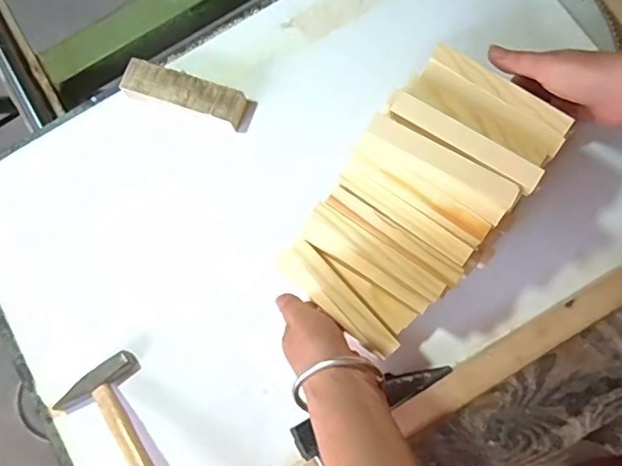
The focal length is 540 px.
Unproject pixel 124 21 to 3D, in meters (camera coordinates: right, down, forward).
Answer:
(-0.263, -0.299, 0.761)

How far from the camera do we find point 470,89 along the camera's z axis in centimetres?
49.8

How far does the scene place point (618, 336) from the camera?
0.517 m

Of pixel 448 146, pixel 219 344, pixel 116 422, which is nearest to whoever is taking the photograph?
pixel 448 146

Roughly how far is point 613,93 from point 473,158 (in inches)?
4.90

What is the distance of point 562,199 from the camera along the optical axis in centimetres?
59.6

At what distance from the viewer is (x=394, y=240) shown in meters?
0.497

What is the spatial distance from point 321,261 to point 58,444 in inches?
13.59

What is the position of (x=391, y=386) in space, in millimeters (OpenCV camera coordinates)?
(80, 153, 535)

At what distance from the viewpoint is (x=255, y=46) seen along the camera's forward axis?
66.3 centimetres

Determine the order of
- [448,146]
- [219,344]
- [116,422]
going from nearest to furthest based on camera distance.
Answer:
[448,146] → [116,422] → [219,344]

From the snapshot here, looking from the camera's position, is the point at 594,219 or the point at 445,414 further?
the point at 594,219

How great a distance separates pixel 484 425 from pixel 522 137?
0.270m

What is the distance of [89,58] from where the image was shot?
0.759m

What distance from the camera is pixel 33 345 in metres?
0.604

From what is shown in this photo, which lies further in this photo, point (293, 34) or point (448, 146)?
point (293, 34)

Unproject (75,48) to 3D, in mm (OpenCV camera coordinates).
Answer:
(-330, -259, 756)

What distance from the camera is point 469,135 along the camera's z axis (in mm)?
465

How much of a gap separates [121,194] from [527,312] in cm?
49.3

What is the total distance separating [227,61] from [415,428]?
46.9 cm

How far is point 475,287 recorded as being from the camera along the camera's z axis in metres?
0.585

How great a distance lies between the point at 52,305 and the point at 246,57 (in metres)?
0.374

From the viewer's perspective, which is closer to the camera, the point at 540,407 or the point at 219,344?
the point at 540,407
